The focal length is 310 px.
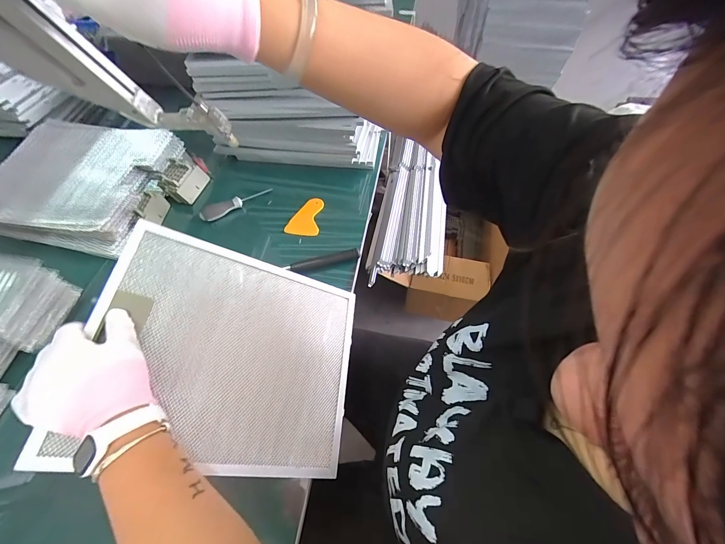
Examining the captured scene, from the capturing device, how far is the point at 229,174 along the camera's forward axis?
79.7cm

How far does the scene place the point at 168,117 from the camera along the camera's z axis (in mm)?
288

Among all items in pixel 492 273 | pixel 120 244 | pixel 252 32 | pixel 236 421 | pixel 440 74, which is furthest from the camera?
pixel 492 273

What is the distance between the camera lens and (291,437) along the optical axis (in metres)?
0.438

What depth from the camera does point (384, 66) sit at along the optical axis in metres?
0.294

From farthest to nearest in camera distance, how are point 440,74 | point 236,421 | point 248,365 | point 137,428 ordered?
1. point 248,365
2. point 236,421
3. point 440,74
4. point 137,428

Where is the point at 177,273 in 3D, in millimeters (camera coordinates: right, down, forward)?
(-249, 2, 420)

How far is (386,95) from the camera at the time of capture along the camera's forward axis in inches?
12.30

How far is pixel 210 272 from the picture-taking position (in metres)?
0.445

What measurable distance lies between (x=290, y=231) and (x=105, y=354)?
38.9 cm

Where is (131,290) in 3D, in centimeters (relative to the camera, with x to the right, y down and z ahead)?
(-28.2, 2.3, 38.3)

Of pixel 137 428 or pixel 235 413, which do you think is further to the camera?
pixel 235 413

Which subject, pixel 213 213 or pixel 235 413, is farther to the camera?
pixel 213 213

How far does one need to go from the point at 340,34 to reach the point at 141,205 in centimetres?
57.3

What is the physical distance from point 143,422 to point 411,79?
0.414 meters

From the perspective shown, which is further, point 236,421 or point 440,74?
point 236,421

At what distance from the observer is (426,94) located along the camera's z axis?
0.328m

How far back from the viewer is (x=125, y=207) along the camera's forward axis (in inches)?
24.29

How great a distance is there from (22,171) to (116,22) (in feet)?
2.415

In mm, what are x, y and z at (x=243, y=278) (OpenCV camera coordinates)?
(-179, 9, 470)

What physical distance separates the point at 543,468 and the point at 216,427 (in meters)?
0.362

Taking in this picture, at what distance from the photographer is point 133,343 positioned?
1.092 ft

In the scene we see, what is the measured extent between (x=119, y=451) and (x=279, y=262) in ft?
2.676
